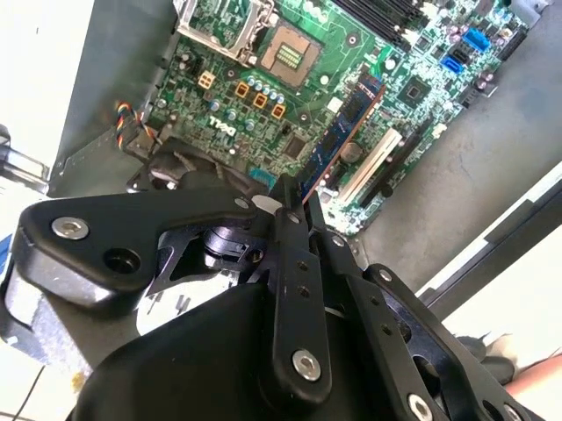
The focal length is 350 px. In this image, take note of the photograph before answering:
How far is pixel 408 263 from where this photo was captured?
29.1cm

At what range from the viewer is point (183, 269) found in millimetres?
100

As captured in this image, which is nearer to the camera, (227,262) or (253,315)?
(253,315)

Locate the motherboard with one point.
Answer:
(263,79)

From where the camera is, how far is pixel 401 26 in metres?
0.274

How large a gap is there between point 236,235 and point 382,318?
0.165 feet

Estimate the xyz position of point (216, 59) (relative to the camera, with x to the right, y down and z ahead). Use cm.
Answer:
(-5.5, -12.9, 29.7)

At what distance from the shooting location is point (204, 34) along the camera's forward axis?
0.892 feet

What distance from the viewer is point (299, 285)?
0.083 meters

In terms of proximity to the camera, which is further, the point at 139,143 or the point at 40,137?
the point at 139,143

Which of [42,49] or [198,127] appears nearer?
[42,49]

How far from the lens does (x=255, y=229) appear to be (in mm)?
116

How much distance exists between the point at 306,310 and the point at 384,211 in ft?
0.994

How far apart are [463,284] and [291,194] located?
142 millimetres

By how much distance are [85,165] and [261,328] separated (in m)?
0.212

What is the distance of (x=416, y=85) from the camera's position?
11.96 inches

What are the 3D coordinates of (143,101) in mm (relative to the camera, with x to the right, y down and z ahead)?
(-122, -97, 309)

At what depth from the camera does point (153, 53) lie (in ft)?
0.894
